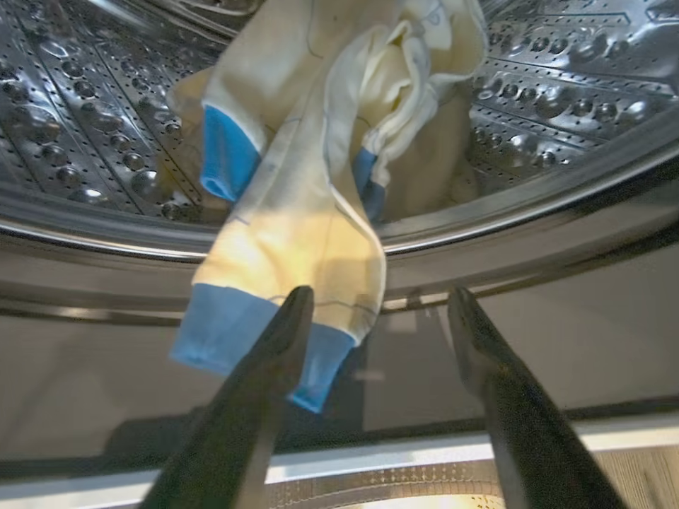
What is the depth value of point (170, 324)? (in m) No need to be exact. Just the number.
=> 0.14
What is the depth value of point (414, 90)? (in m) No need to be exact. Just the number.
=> 0.17
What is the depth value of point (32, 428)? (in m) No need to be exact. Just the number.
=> 0.11
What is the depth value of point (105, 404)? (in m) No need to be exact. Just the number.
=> 0.13
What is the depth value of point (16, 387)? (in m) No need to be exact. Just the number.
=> 0.12
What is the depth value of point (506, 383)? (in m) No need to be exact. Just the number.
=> 0.06
